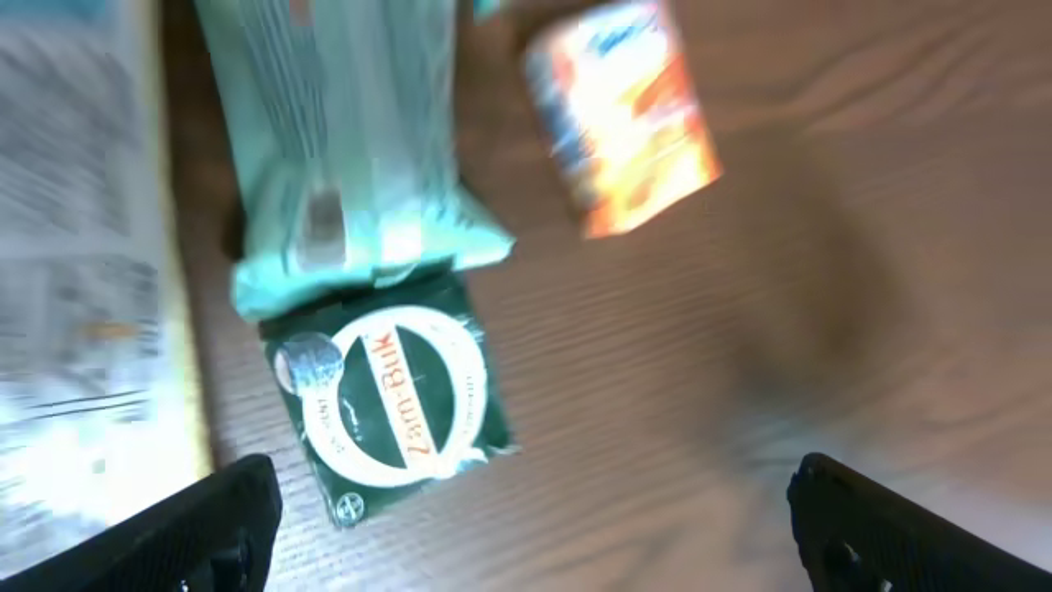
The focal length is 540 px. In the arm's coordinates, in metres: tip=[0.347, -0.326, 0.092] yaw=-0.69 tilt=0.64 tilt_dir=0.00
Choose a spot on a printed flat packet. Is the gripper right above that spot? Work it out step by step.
Printed flat packet: pixel (81, 247)
Going straight down, the gripper lands at: (401, 391)
Error right in the picture ≈ -0.073 m
Error up in the picture ≈ 0.042 m
Picture right, in the arm's axes = (cos(yaw), sin(yaw)) = (cos(-0.69), sin(-0.69)) = (0.771, -0.637)
Picture up, in the arm's axes = (-sin(yaw), cos(yaw)) = (0.637, 0.771)
Move = error right × picture right + error up × picture up = -0.073 × (0.771, -0.637) + 0.042 × (0.637, 0.771) = (-0.030, 0.079) m
New position = tip + move = (0.347, -0.326) + (-0.030, 0.079) = (0.317, -0.247) m
Distance to move = √((-0.030)² + 0.079²) = 0.085 m
Lined up (within 0.02 m)? 0.085 ≥ 0.02, so no
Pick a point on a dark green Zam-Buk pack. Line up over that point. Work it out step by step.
Dark green Zam-Buk pack: pixel (401, 403)
Going straight down, the gripper lands at: (401, 391)
Error right in the picture ≈ 0.000 m
Error up in the picture ≈ -0.004 m
Picture right, in the arm's axes = (cos(yaw), sin(yaw)) = (cos(-0.69), sin(-0.69)) = (0.771, -0.637)
Picture up, in the arm's axes = (-sin(yaw), cos(yaw)) = (0.637, 0.771)
Move = error right × picture right + error up × picture up = 0.000 × (0.771, -0.637) + (-0.004) × (0.637, 0.771) = (-0.003, -0.003) m
New position = tip + move = (0.347, -0.326) + (-0.003, -0.003) = (0.344, -0.329) m
Distance to move = √((-0.003)² + (-0.003)²) = 0.004 m
Lined up before moving (within 0.02 m)? 0.004 < 0.02, so yes
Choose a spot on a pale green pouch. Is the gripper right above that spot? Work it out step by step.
Pale green pouch: pixel (354, 148)
Going straight down, the gripper lands at: (401, 391)
Error right in the picture ≈ -0.016 m
Error up in the picture ≈ 0.068 m
Picture right, in the arm's axes = (cos(yaw), sin(yaw)) = (cos(-0.69), sin(-0.69)) = (0.771, -0.637)
Picture up, in the arm's axes = (-sin(yaw), cos(yaw)) = (0.637, 0.771)
Move = error right × picture right + error up × picture up = -0.016 × (0.771, -0.637) + 0.068 × (0.637, 0.771) = (0.031, 0.063) m
New position = tip + move = (0.347, -0.326) + (0.031, 0.063) = (0.378, -0.263) m
Distance to move = √(0.031² + 0.063²) = 0.070 m
Lined up (within 0.02 m)? 0.070 ≥ 0.02, so no
